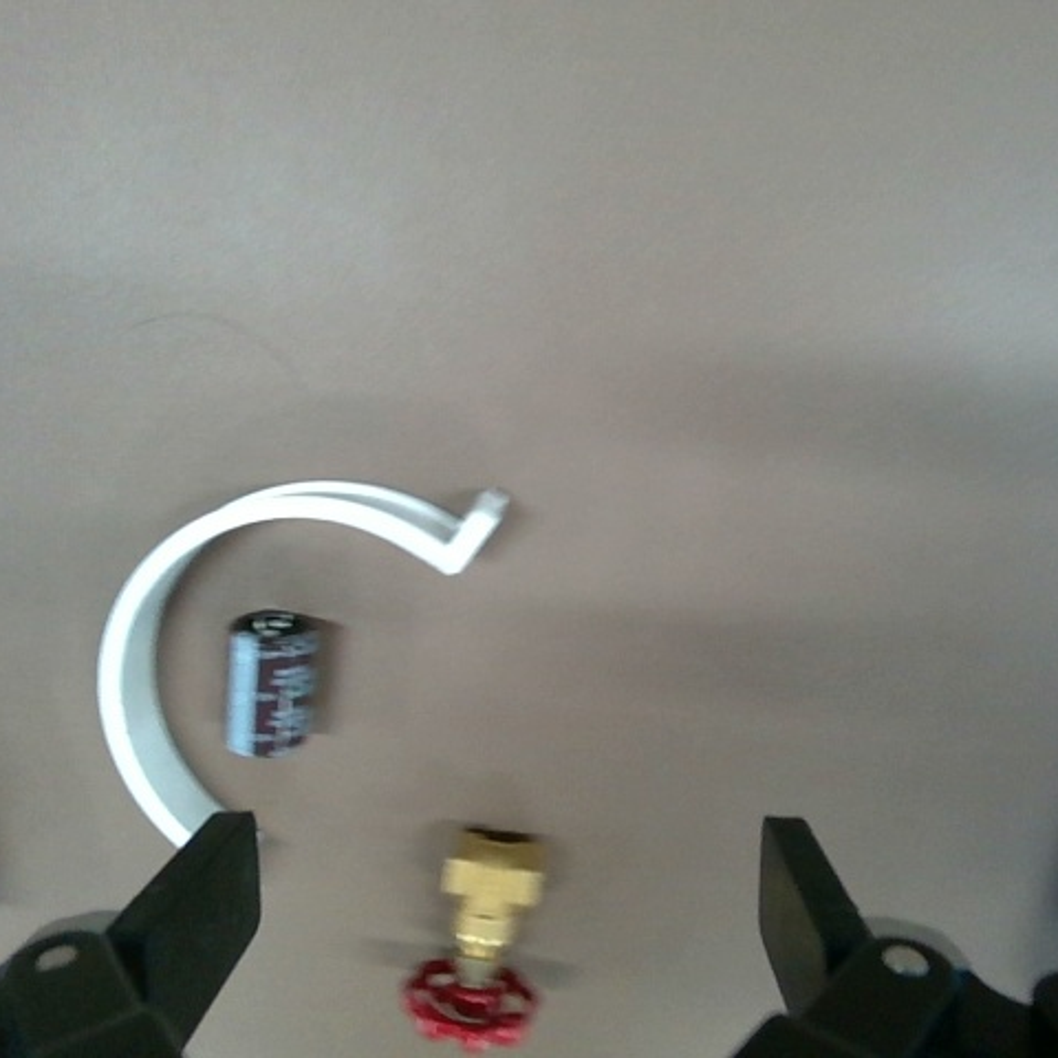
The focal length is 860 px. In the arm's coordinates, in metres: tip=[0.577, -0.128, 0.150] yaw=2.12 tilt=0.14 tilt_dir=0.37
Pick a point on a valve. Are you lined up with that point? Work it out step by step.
Valve: pixel (474, 951)
Spot straight below the gripper: (545, 609)
Error right in the picture ≈ -0.029 m
Error up in the picture ≈ -0.129 m
Picture right, in the arm's axes = (cos(yaw), sin(yaw)) = (cos(2.12), sin(2.12)) = (-0.522, 0.853)
Picture up, in the arm's axes = (-sin(yaw), cos(yaw)) = (-0.853, -0.522)
Move = error right · picture right + error up · picture up = -0.029 · (-0.522, 0.853) + (-0.129) · (-0.853, -0.522) = (0.125, 0.043) m
Goal = tip + move = (0.577, -0.128) + (0.125, 0.043) = (0.702, -0.085) m
Length of the move = √(0.125² + 0.043²) = 0.132 m
Lined up (within 0.02 m)? 0.132 ≥ 0.02, so no
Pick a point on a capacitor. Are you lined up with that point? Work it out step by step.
Capacitor: pixel (276, 682)
Spot straight below the gripper: (545, 609)
Error right in the picture ≈ -0.096 m
Error up in the picture ≈ -0.021 m
Picture right, in the arm's axes = (cos(yaw), sin(yaw)) = (cos(2.12), sin(2.12)) = (-0.522, 0.853)
Picture up, in the arm's axes = (-sin(yaw), cos(yaw)) = (-0.853, -0.522)
Move = error right · picture right + error up · picture up = -0.096 · (-0.522, 0.853) + (-0.021) · (-0.853, -0.522) = (0.068, -0.071) m
Goal = tip + move = (0.577, -0.128) + (0.068, -0.071) = (0.645, -0.199) m
Length of the move = √(0.068² + (-0.071)²) = 0.098 m
Lined up (within 0.02 m)? 0.098 ≥ 0.02, so no
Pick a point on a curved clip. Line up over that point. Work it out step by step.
Curved clip: pixel (126, 673)
Spot straight below the gripper: (545, 609)
Error right in the picture ≈ -0.153 m
Error up in the picture ≈ -0.018 m
Picture right, in the arm's axes = (cos(yaw), sin(yaw)) = (cos(2.12), sin(2.12)) = (-0.522, 0.853)
Picture up, in the arm's axes = (-sin(yaw), cos(yaw)) = (-0.853, -0.522)
Move = error right · picture right + error up · picture up = -0.153 · (-0.522, 0.853) + (-0.018) · (-0.853, -0.522) = (0.095, -0.121) m
Goal = tip + move = (0.577, -0.128) + (0.095, -0.121) = (0.672, -0.249) m
Length of the move = √(0.095² + (-0.121)²) = 0.154 m
Lined up already (within 0.02 m)? 0.154 ≥ 0.02, so no
